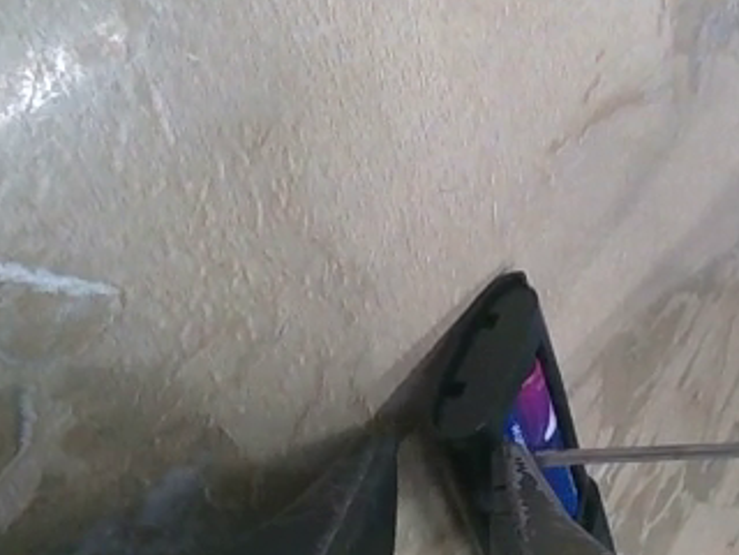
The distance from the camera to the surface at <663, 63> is 19 cm.
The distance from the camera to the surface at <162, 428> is 12 cm.
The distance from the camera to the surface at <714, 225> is 23 cm.
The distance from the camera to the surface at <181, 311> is 12 cm.
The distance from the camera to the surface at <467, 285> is 16 cm.
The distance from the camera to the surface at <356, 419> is 15 cm.
